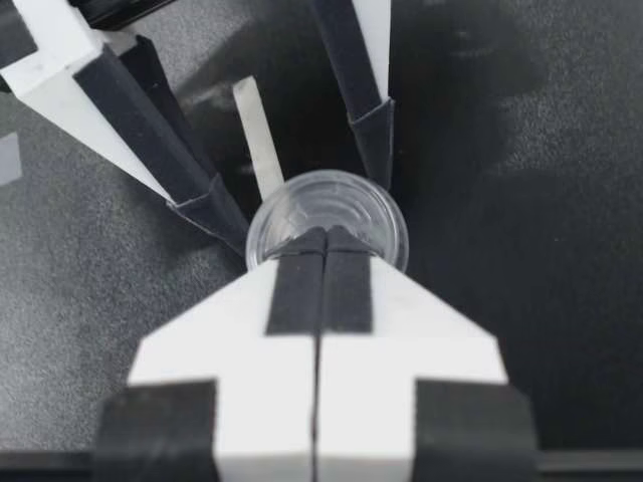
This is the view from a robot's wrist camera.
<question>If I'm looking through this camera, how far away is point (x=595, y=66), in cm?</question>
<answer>20.7 cm</answer>
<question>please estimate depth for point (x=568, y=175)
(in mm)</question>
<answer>199 mm</answer>
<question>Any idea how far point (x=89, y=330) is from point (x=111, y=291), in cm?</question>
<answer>1.6 cm</answer>
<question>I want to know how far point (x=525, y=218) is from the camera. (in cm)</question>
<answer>19.9 cm</answer>
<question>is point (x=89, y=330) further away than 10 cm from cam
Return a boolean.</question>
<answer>true</answer>
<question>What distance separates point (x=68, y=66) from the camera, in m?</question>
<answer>0.143 m</answer>
